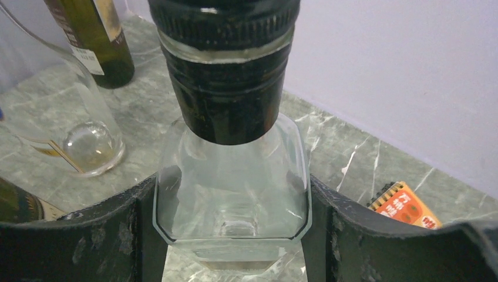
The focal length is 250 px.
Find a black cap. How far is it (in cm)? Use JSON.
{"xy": [213, 24], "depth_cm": 5.4}
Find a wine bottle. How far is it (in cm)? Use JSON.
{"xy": [87, 19], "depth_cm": 31.3}
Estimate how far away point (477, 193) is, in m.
0.385
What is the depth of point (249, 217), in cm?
10.1
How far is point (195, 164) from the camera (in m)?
0.104
